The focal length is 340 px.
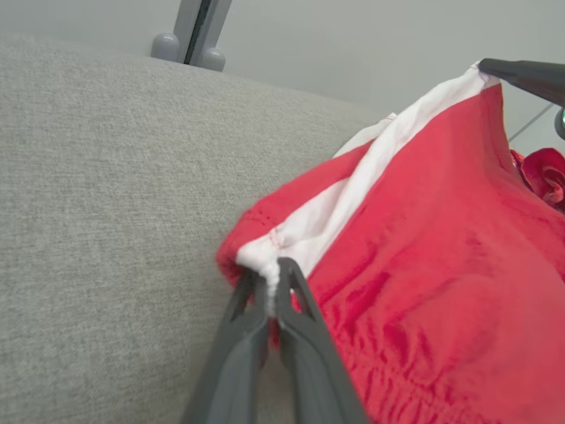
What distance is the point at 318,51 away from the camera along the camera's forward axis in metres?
0.657

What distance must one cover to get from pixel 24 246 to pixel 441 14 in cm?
79.3

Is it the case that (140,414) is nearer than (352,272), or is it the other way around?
(140,414)

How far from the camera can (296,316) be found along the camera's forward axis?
79 mm

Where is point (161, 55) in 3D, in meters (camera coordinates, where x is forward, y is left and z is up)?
(0.549, 0.188, 0.241)

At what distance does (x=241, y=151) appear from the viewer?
0.204 metres

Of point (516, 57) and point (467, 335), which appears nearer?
point (467, 335)

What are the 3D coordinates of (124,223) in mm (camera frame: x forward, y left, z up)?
(135, 63, -5)

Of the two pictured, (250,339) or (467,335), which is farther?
(467,335)

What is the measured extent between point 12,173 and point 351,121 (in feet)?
0.846

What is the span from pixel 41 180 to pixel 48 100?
56mm

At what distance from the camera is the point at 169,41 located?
1.784ft

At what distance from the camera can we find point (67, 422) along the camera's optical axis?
0.086 metres

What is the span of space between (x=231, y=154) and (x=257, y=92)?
0.099 meters

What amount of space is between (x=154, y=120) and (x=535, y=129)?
1268 mm

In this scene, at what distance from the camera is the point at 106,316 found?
10.9 cm

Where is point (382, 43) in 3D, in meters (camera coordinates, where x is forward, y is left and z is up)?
(0.694, -0.193, 0.325)

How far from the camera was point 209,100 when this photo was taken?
0.231m

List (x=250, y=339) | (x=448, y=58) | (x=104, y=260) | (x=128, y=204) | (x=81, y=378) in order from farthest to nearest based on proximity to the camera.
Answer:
1. (x=448, y=58)
2. (x=128, y=204)
3. (x=104, y=260)
4. (x=81, y=378)
5. (x=250, y=339)

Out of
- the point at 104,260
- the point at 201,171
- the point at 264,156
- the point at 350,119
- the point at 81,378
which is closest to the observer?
the point at 81,378

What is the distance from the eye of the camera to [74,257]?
0.117 metres

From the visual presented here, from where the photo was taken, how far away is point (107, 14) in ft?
1.590

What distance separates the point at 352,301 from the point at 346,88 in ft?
2.232
